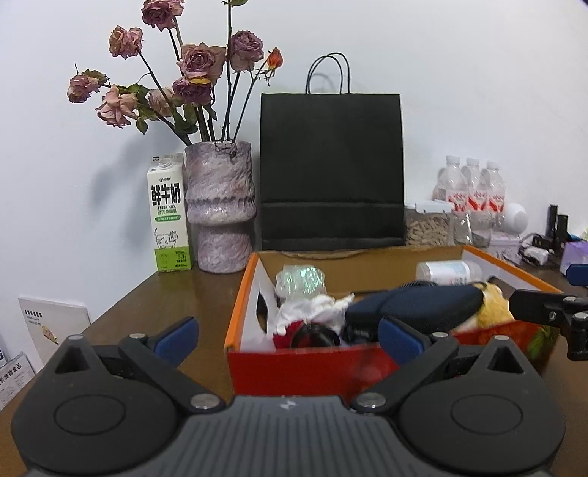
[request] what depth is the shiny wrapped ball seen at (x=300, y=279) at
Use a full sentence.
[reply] The distance between the camera and the shiny wrapped ball seen at (x=300, y=279) comes out to 33.9 cm.
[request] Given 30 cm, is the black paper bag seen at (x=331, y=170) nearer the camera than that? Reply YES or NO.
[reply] NO
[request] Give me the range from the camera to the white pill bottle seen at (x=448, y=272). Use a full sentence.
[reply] Along the camera's viewing axis, the white pill bottle seen at (x=448, y=272) is 31.3 cm out.
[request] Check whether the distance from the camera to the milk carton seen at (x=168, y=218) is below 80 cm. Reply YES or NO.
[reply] YES
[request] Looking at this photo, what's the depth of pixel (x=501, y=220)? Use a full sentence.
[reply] From the lens, pixel (x=501, y=220) is about 55.2 cm away.
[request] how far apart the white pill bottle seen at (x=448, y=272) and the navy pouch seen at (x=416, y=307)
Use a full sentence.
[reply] The distance separating the white pill bottle seen at (x=448, y=272) and the navy pouch seen at (x=416, y=307) is roughly 16.1 cm.
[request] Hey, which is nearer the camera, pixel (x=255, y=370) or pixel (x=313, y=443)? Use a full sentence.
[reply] Of the two, pixel (x=255, y=370) and pixel (x=313, y=443), the one nearest the camera is pixel (x=313, y=443).
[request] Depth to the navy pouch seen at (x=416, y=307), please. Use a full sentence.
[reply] The estimated depth of the navy pouch seen at (x=416, y=307) from the camera is 18.9 cm.
